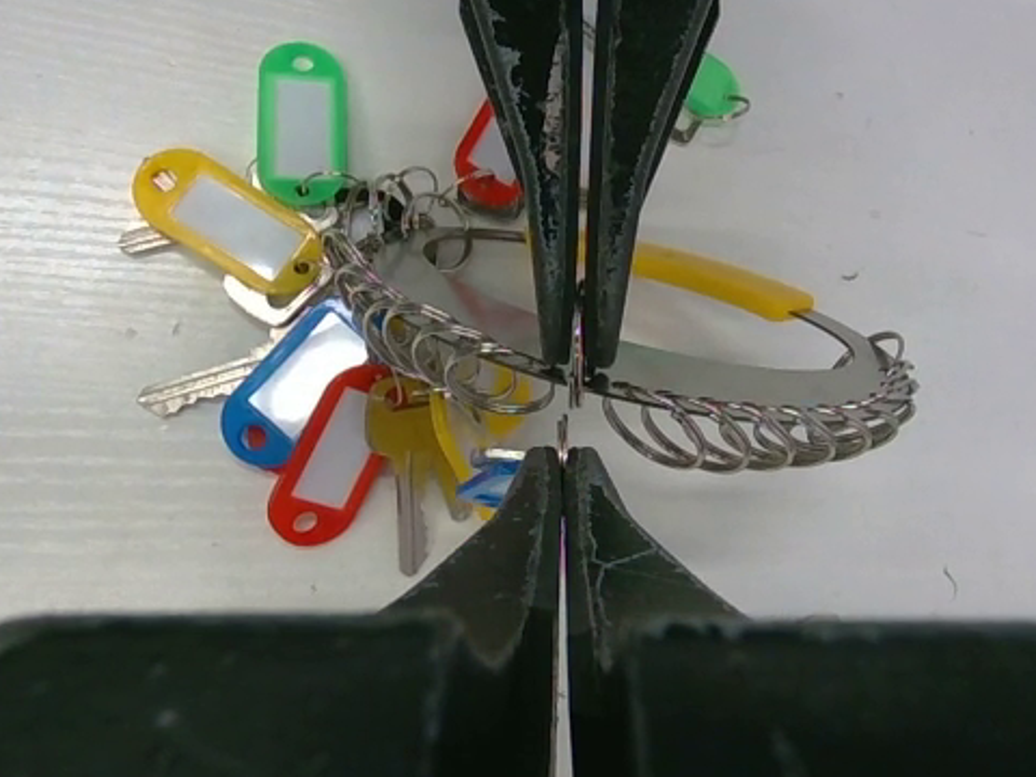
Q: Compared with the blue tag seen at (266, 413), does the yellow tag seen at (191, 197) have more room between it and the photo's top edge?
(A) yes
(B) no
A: B
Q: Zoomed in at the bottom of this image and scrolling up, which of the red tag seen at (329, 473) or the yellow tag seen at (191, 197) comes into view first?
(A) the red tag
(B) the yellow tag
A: A
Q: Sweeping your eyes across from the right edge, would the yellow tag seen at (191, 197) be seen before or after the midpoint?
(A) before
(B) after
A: B
